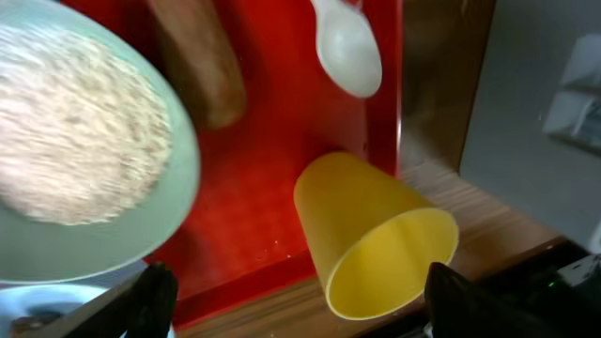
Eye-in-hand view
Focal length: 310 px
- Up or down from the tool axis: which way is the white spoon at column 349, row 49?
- Up.
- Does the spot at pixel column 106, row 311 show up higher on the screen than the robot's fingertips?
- No.
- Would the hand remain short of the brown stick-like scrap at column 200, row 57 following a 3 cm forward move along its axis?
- Yes.
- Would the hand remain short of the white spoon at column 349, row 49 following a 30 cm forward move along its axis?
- No.
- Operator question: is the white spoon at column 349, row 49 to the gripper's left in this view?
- No.
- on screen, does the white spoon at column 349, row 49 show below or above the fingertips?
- Above.
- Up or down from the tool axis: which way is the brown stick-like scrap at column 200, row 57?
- Up.
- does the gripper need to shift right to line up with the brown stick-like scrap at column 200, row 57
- No.
